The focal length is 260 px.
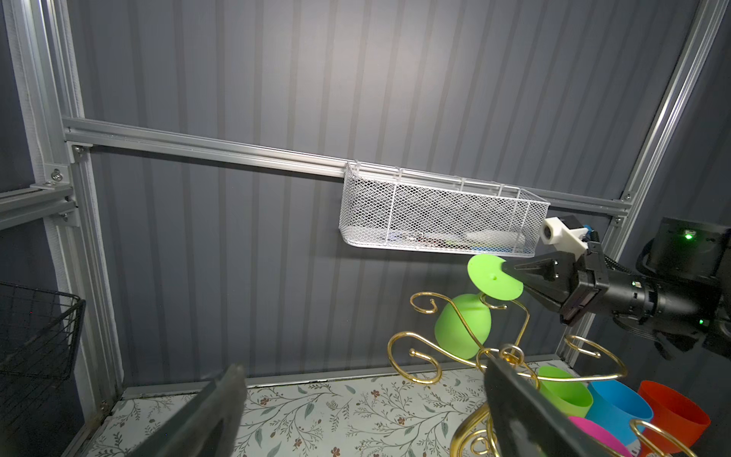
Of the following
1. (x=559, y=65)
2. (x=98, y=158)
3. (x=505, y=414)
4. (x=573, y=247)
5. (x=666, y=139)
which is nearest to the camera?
(x=505, y=414)

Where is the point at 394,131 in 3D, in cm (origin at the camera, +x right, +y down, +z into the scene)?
(5.7, -17.9, 50.4)

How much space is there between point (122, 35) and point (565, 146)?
0.864 meters

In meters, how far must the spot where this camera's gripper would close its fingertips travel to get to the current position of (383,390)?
0.583

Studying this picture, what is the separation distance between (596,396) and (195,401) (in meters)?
0.642

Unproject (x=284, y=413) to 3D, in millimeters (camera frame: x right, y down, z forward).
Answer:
(-163, 345, 512)

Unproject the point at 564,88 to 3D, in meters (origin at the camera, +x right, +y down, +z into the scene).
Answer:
(0.431, -0.285, 0.556)

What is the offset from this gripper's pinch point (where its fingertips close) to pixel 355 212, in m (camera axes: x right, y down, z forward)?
(-0.015, -0.075, 0.310)

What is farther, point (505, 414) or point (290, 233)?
point (290, 233)

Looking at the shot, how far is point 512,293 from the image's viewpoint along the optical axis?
0.342m

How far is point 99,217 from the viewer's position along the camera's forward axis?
433mm

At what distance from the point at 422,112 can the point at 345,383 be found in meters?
0.580

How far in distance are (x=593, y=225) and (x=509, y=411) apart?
855 mm

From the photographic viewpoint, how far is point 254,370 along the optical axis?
597 mm

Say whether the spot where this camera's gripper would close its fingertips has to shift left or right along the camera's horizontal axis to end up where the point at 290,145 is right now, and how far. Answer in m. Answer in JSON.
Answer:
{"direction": "left", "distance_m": 0.137}

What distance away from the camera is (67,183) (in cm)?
38.5

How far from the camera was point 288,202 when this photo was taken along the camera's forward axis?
0.498m

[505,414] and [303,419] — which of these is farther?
[303,419]

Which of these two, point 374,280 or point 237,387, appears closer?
point 237,387

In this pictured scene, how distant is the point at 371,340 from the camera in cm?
64.9

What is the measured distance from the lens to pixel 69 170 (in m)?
0.384

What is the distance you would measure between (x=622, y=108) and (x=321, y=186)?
0.730 m

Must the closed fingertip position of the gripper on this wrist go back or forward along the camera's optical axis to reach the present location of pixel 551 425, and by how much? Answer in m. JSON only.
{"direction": "back", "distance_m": 0.030}

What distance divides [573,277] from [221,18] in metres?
0.608

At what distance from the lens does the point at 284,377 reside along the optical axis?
1.925ft

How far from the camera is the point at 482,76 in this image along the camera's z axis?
50.7 cm

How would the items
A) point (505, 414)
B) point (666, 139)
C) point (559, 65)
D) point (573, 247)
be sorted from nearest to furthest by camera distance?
point (505, 414)
point (573, 247)
point (559, 65)
point (666, 139)
